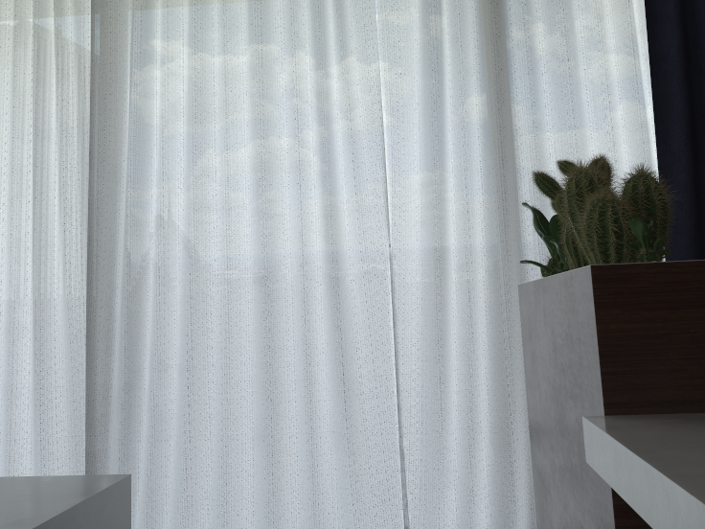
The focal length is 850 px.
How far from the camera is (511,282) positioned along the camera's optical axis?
2.92m

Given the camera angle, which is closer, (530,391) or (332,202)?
(530,391)

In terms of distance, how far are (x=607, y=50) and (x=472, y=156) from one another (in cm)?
61

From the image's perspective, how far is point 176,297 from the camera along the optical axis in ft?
10.2

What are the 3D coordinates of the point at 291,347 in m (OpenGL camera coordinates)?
(-0.22, -0.29, -3.04)

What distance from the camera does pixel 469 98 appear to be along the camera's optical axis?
3010mm

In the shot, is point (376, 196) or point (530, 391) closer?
point (530, 391)

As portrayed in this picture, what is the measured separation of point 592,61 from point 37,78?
206 cm

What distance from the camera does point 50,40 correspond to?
126 inches

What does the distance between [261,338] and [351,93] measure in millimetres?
931

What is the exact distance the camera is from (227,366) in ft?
9.89

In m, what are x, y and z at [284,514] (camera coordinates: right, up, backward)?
(-0.23, -0.84, -2.98)

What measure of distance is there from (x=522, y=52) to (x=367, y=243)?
884 millimetres

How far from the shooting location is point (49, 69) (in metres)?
3.19

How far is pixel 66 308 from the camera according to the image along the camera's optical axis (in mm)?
3128

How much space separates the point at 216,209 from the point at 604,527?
6.87ft

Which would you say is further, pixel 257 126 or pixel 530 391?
pixel 257 126

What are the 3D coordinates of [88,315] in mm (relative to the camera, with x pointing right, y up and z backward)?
(-952, -183, -3078)

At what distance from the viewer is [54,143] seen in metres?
3.19

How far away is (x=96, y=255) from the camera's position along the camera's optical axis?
3.09m

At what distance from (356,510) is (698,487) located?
232 cm
